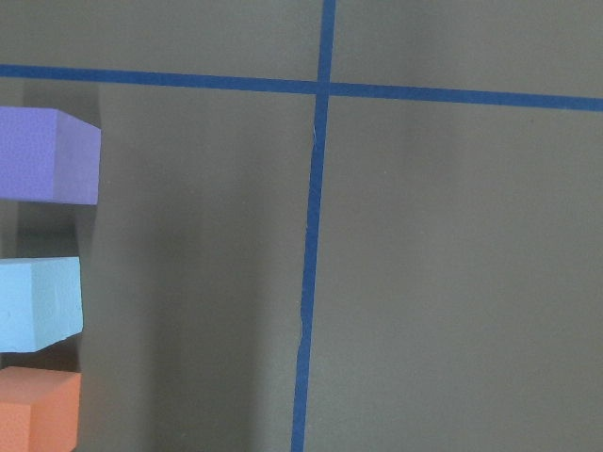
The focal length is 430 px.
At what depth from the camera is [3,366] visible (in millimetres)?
355

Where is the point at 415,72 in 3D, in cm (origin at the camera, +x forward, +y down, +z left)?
(34.3, -11.9, -8.9)

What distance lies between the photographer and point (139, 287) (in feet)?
1.149

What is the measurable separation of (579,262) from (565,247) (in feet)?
0.053

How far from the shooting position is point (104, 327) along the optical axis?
35.1 cm

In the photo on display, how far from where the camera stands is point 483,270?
34.2 centimetres

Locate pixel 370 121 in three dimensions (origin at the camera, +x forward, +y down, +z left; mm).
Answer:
(344, -81, -55)

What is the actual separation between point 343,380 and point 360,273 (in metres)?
0.087

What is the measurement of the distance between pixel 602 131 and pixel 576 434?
240 mm

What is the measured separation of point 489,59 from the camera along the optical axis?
0.341 m

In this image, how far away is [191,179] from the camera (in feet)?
1.143

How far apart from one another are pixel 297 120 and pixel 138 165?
13.3cm

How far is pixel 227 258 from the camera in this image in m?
0.348

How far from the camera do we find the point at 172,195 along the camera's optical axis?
1.145 feet

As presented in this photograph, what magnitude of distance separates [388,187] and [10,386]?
0.319 m

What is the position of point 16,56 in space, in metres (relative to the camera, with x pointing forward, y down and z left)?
(0.352, -0.136, 0.232)

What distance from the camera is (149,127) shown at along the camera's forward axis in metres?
0.349

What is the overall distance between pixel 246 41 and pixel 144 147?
0.117 meters
